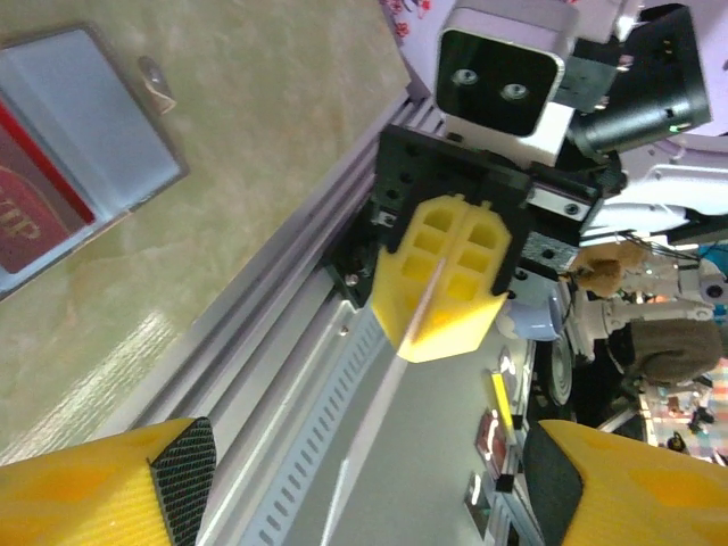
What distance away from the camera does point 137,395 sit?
26.4cm

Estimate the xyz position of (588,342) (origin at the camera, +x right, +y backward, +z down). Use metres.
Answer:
(0.671, -1.328, 0.210)

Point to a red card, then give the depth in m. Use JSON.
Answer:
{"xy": [29, 217], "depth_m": 0.222}

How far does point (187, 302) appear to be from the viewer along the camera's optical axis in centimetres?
30.0

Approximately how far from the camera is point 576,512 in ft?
0.24

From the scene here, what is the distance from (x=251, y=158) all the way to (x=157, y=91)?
0.09 meters

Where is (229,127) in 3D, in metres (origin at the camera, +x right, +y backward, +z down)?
(-0.106, -0.351, -0.114)

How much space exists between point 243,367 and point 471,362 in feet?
1.45

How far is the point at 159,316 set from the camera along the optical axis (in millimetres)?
282

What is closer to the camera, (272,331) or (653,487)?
(653,487)

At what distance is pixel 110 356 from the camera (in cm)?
25.5

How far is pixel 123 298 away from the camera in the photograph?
10.44 inches

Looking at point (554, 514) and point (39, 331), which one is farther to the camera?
point (39, 331)

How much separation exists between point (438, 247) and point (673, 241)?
396 millimetres

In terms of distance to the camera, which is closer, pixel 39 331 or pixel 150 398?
pixel 39 331

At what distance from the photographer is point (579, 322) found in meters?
1.31

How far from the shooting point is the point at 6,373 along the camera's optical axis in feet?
0.70

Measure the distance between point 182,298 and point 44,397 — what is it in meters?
0.10
